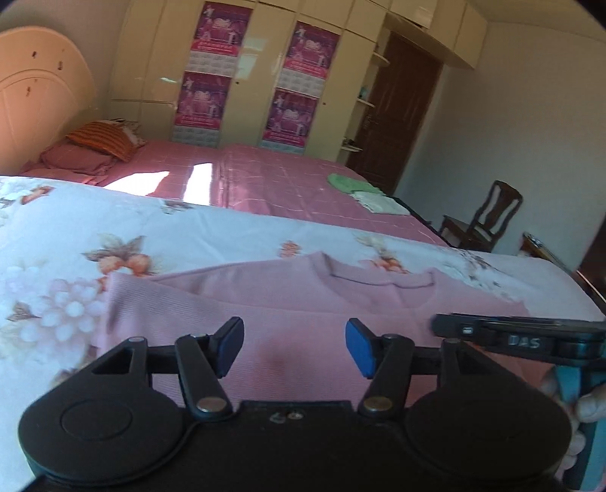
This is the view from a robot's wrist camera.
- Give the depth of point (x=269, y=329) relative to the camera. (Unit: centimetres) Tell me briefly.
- Around 20.2 cm.
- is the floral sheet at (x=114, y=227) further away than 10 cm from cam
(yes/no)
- yes
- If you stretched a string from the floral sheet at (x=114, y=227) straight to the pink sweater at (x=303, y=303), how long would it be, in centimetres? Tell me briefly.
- I'd say 20.2 cm.
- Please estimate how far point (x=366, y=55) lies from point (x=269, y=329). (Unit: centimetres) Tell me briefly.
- I'd say 259.0 cm.
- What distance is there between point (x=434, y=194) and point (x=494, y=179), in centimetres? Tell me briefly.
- I'd say 82.6 cm.
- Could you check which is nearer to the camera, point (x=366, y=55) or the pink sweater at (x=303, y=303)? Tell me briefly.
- The pink sweater at (x=303, y=303), I think.
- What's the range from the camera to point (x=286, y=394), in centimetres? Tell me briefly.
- Somewhere near 15.8 cm.
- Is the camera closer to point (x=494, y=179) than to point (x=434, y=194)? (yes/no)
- yes
